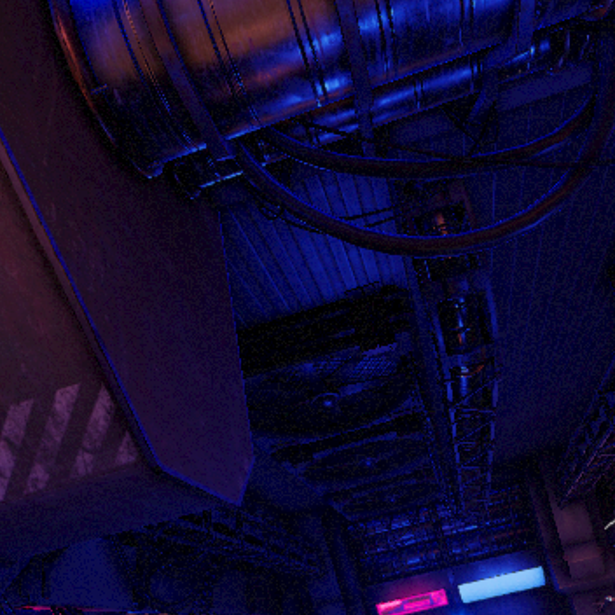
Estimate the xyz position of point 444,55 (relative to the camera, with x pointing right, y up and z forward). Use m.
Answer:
(1.34, 2.36, 5.76)

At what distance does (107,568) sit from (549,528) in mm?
20680

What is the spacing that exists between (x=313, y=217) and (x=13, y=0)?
2.89 metres

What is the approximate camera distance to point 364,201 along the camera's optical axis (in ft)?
33.4

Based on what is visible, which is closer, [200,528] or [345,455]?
[200,528]

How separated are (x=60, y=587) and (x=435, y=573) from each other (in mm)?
20911

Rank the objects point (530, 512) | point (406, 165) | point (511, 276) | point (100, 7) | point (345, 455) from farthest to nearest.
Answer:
point (530, 512)
point (345, 455)
point (511, 276)
point (406, 165)
point (100, 7)

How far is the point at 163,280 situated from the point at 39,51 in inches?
83.1

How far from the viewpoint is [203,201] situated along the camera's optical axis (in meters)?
8.48

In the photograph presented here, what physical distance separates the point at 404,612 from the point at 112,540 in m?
19.4

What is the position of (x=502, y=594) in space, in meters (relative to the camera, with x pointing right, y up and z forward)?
(10.63, -15.68, 27.92)

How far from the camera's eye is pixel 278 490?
23712mm

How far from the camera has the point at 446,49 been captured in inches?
223

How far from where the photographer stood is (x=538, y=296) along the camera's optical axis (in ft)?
45.4

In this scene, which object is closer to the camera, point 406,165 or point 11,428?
point 11,428

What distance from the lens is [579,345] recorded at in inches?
656

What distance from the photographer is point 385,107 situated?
7.07m

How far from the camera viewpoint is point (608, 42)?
5.83 metres

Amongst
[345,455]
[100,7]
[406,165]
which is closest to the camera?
[100,7]

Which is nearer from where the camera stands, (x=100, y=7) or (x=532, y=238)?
(x=100, y=7)

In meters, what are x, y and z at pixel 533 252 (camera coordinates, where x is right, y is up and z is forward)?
(4.95, 1.11, 12.29)

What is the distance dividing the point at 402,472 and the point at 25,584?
510 inches

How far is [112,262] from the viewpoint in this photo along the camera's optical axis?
493 centimetres
